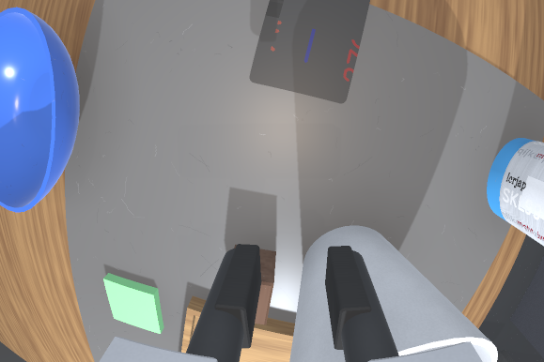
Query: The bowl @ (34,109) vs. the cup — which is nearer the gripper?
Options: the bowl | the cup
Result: the cup
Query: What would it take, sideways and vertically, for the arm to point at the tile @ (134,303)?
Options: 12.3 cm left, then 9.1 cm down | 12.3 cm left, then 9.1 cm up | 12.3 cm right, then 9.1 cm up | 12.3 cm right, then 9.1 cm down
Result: 12.3 cm left, then 9.1 cm down
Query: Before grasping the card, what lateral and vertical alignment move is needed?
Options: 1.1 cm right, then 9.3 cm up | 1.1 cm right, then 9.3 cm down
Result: 1.1 cm right, then 9.3 cm up
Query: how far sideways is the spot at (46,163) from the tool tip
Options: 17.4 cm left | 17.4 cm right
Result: 17.4 cm left
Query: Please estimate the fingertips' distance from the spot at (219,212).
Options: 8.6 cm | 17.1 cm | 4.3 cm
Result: 8.6 cm
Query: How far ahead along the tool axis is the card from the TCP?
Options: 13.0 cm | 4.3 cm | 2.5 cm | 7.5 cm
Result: 7.5 cm
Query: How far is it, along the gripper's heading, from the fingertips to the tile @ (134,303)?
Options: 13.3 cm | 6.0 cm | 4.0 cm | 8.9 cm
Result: 6.0 cm
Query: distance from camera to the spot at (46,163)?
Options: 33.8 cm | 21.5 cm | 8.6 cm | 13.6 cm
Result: 13.6 cm
